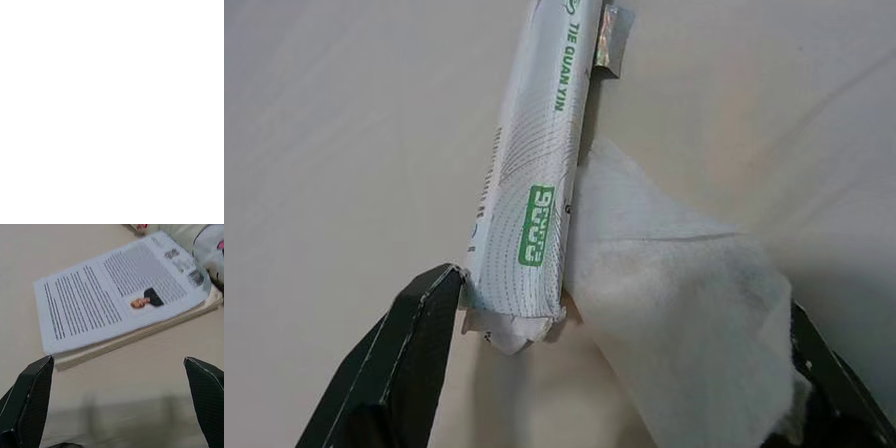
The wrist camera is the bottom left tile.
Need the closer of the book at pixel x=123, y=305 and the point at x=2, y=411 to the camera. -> point at x=2, y=411
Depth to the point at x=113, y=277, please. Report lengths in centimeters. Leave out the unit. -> 29.3
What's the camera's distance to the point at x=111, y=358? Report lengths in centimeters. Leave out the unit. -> 24.6
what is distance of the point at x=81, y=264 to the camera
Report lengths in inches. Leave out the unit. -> 12.7
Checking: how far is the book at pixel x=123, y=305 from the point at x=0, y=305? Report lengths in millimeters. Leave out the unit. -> 187
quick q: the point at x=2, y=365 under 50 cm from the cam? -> Yes.
